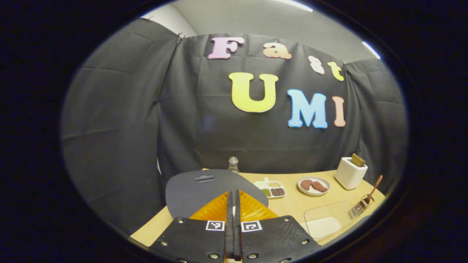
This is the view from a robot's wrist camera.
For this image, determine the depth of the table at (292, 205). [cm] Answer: Looks like 36.9 cm.
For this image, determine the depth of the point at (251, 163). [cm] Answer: Looks like 73.6 cm.
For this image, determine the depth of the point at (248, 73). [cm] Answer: Looks like 73.5 cm.
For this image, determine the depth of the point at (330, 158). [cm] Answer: Looks like 75.3 cm.
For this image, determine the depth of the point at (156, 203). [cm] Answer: Looks like 62.3 cm.
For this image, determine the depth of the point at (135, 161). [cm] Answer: Looks like 54.1 cm.
